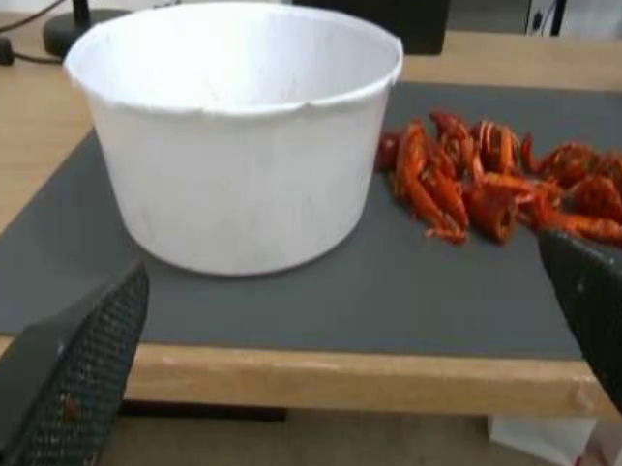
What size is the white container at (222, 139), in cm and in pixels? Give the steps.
Real span ≈ 17.4 cm
Endpoints: (100, 139), (376, 139)
Span in the image = 376 - 100 = 276 px
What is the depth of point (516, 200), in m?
0.37
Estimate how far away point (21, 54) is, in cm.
61.6
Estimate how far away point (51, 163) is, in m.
0.41
